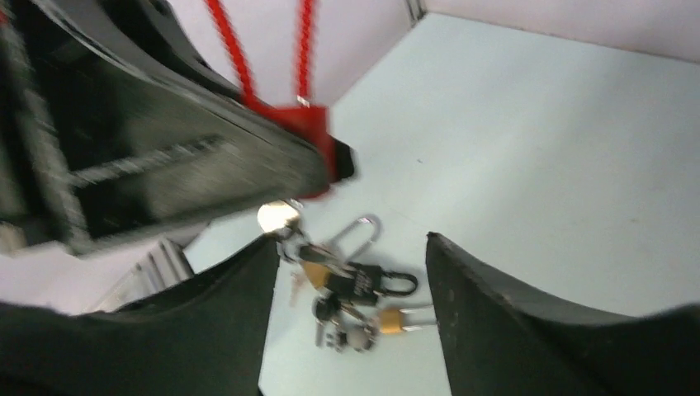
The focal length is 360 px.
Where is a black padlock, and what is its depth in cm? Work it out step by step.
Location: (358, 289)
Edge pixels: (327, 281), (416, 289)
Size in pixels = √((416 − 327)² + (289 − 281)²) = 89 px
Real size ≈ 11.9 cm
Distance from the camera = focal length × real size ÷ size in pixels = 360 × 11.9 ÷ 89 = 48.1 cm
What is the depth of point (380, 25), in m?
0.771
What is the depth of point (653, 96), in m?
0.464
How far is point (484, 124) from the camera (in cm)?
54.7
